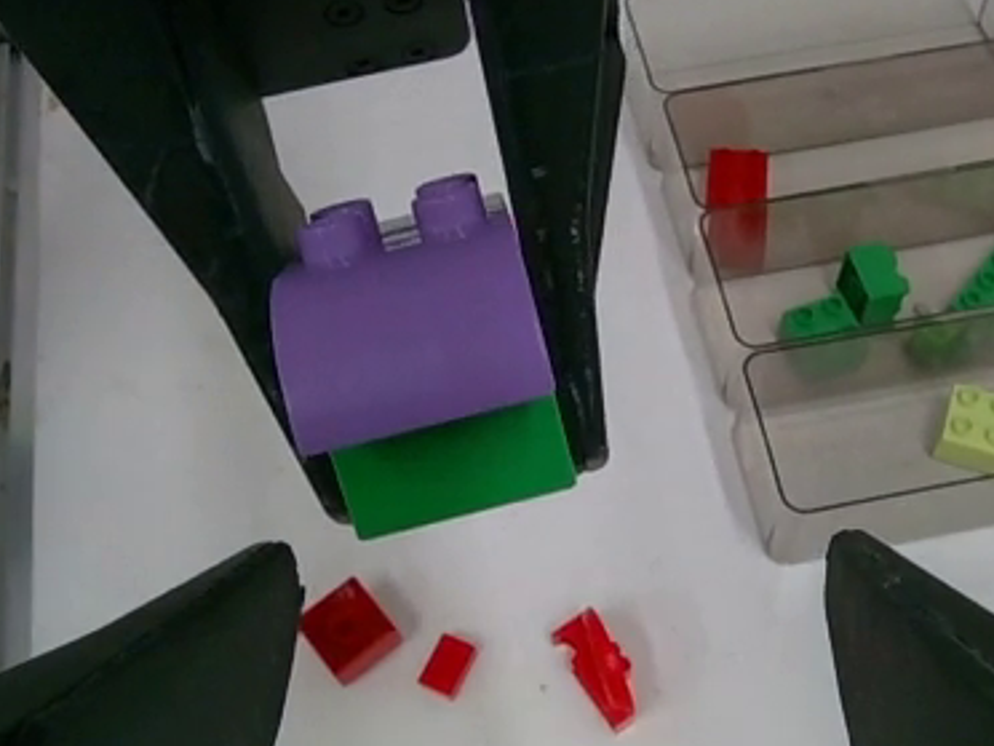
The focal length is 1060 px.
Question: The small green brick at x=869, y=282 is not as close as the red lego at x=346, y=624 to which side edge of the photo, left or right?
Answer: left

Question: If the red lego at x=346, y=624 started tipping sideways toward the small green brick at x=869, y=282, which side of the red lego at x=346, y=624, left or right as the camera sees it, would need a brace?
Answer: right

